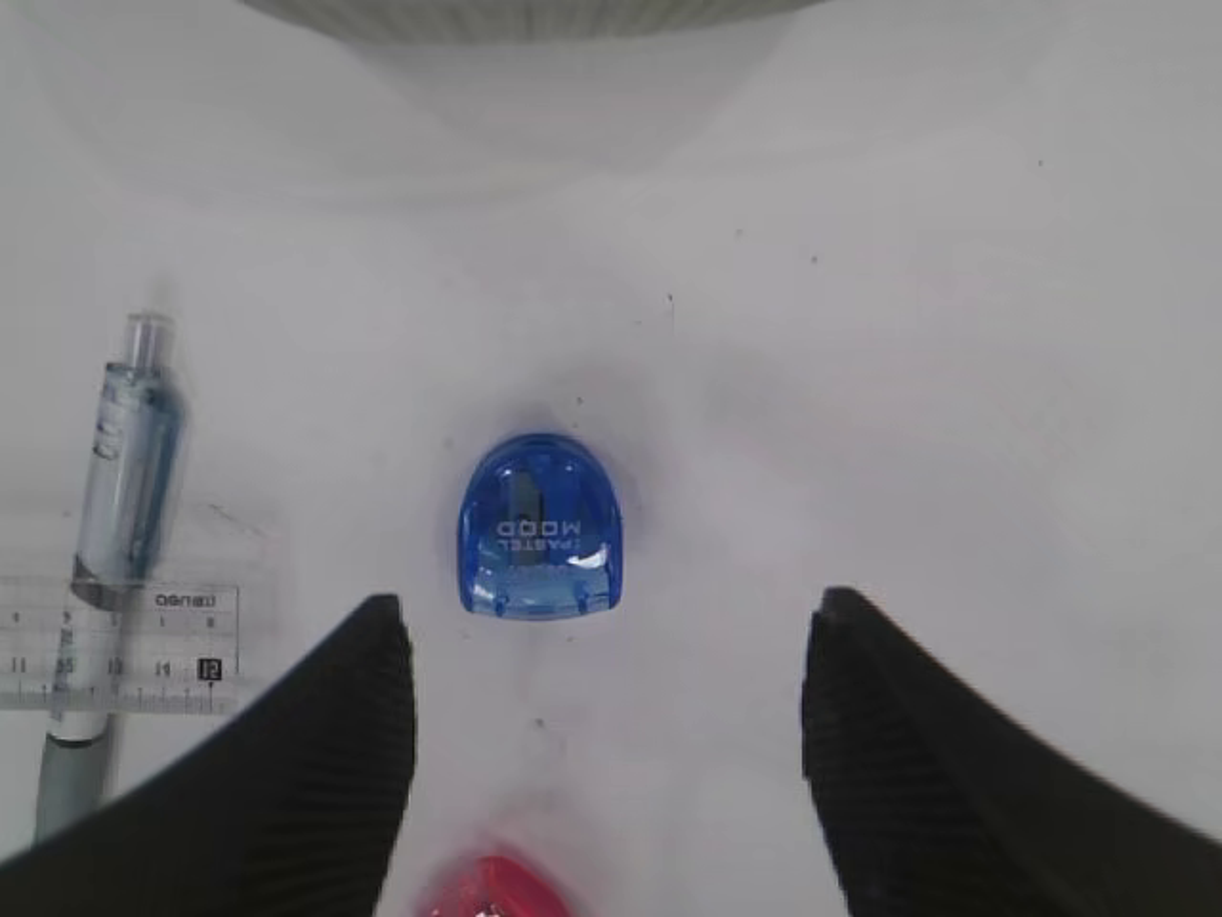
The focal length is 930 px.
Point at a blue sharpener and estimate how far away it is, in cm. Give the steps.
Position in the image: (543, 530)
Edges: (540, 434), (540, 619)
Apparent size = 619 - 434 = 185 px
Actual size ~ 4.1 cm
Distance from the camera = focal length * actual size / apparent size = 930 * 4.1 / 185 = 20.6 cm
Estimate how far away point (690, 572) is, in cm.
22.5
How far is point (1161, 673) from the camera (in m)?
0.238
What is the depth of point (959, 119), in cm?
21.3
